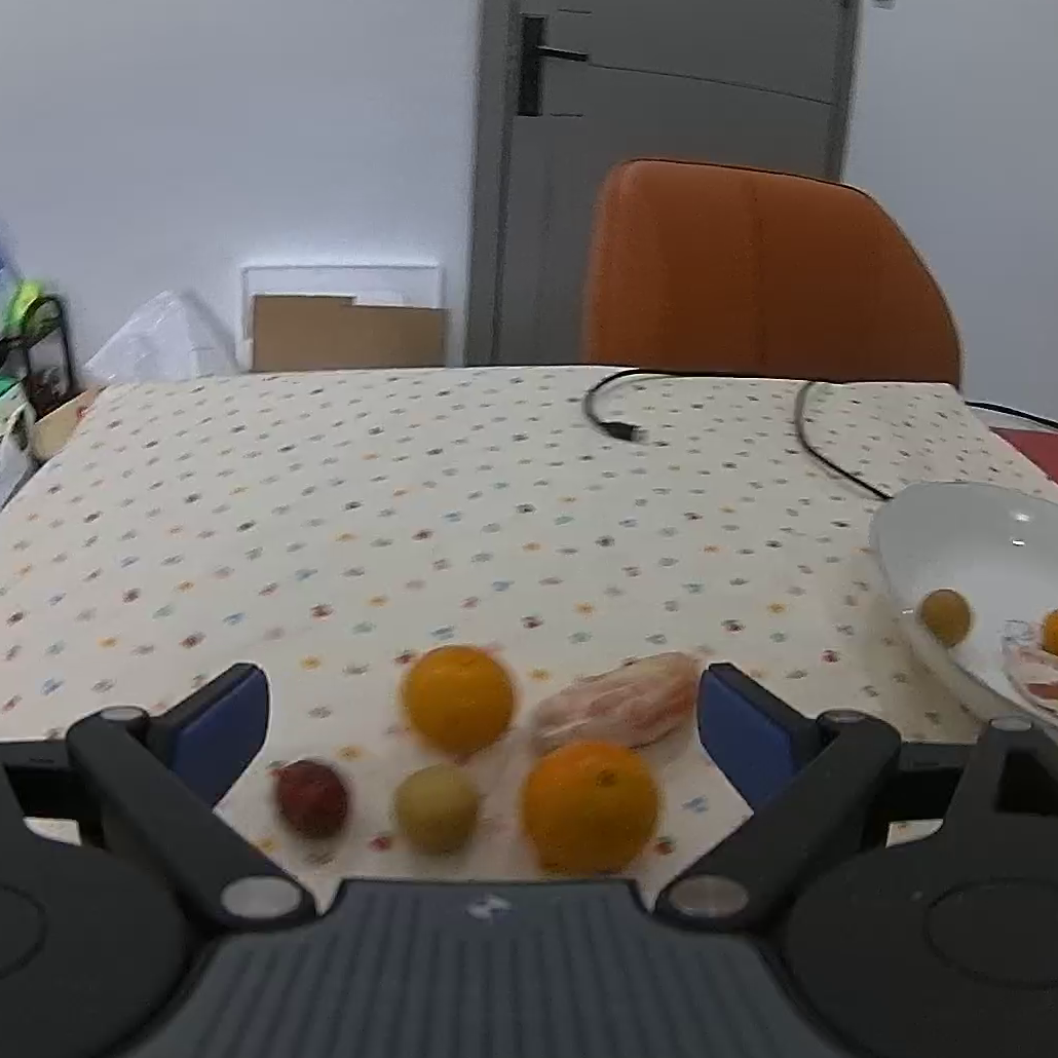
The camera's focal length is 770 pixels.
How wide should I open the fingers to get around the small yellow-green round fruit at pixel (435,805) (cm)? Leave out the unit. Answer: 2.5
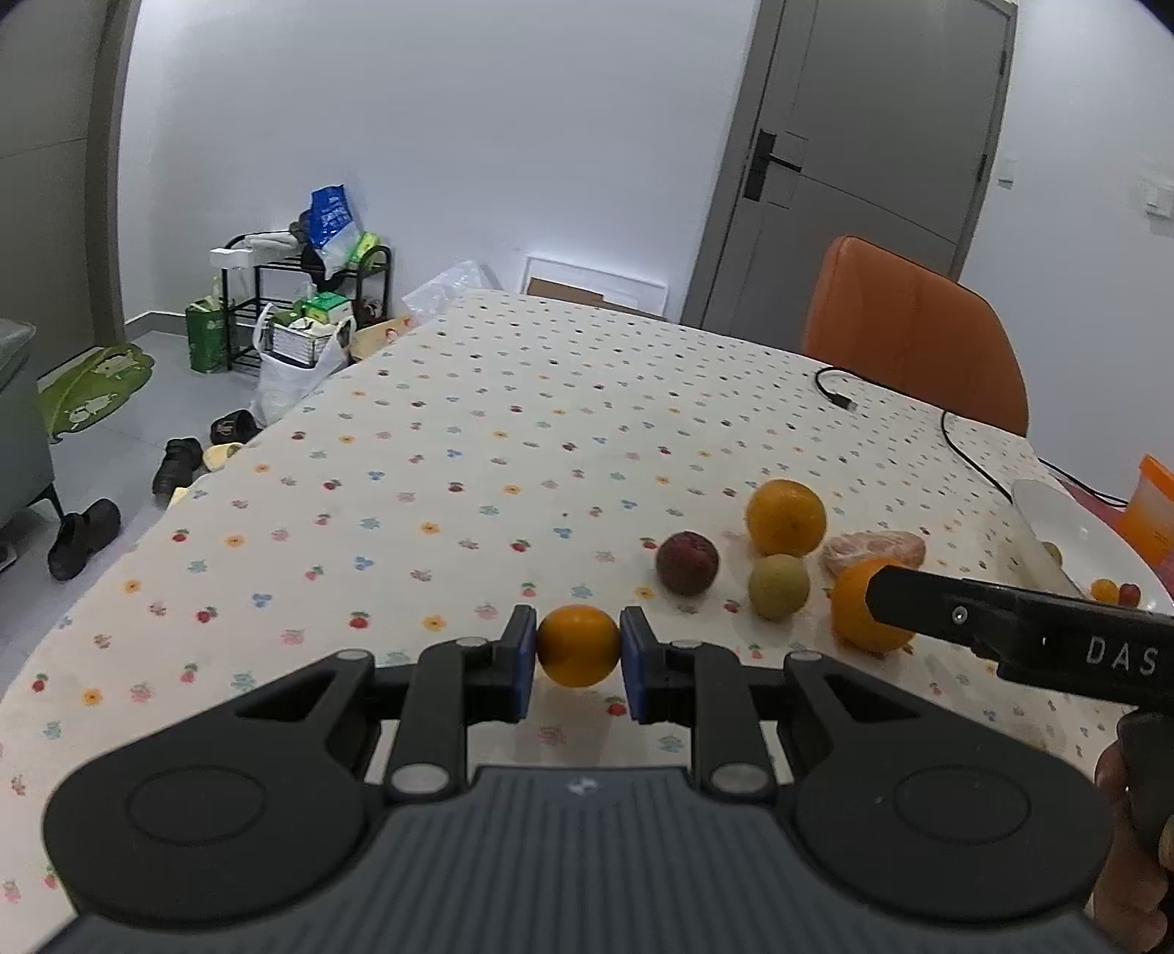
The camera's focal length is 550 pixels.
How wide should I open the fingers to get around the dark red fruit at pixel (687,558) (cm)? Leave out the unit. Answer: 2.5
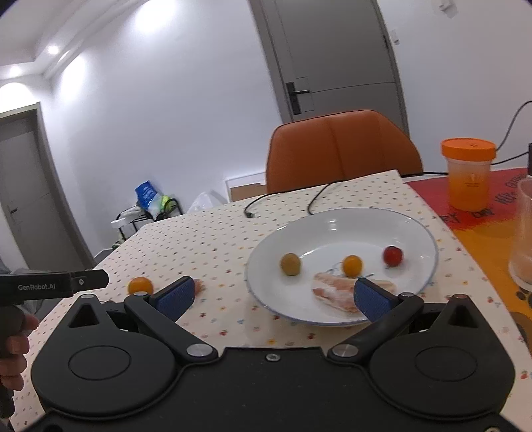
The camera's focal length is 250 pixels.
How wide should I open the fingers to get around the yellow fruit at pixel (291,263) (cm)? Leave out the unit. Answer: 2.4
